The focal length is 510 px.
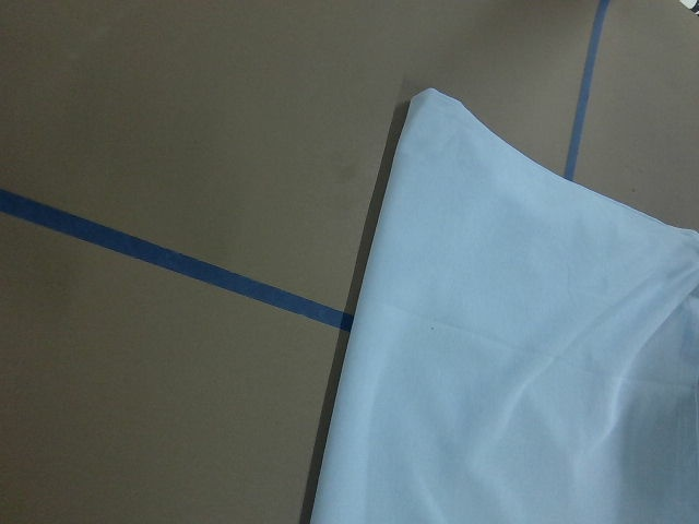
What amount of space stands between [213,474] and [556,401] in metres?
0.24

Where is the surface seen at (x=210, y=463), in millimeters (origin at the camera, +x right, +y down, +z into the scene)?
(-73, 103, 264)

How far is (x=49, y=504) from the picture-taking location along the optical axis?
23.3cm

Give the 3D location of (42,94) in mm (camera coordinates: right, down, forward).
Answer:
(-152, -84, 249)

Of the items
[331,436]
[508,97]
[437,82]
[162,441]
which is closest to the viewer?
[162,441]

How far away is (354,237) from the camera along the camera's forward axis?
314 mm

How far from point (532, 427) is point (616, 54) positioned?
1.071ft

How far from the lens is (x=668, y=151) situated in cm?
45.8

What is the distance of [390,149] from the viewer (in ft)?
1.09

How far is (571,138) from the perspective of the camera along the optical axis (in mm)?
406

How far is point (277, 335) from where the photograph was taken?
28.6 cm

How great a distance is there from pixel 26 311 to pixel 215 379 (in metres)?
0.10

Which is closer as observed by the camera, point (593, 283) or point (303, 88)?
point (303, 88)

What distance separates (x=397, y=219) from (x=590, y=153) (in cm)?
19.8

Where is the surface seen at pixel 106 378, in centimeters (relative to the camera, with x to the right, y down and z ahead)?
(-11.9, 5.5, 24.8)

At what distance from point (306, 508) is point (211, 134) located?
215mm

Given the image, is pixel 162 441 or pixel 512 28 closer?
pixel 162 441

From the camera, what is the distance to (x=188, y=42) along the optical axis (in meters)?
0.28

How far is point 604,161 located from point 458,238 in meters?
0.17

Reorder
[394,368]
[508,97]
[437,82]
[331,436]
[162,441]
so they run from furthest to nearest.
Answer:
[508,97]
[437,82]
[394,368]
[331,436]
[162,441]

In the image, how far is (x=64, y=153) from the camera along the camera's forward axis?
25.1cm

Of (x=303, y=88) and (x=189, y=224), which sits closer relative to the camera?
(x=189, y=224)

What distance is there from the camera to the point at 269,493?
27.6 centimetres
